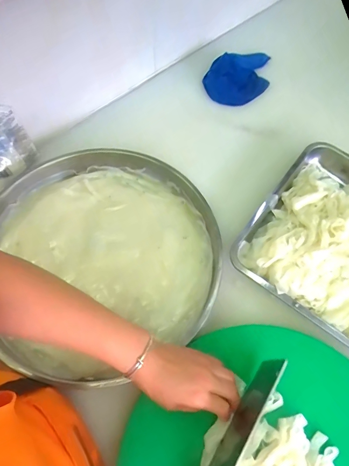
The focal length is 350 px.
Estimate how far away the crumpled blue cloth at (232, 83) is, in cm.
85.8
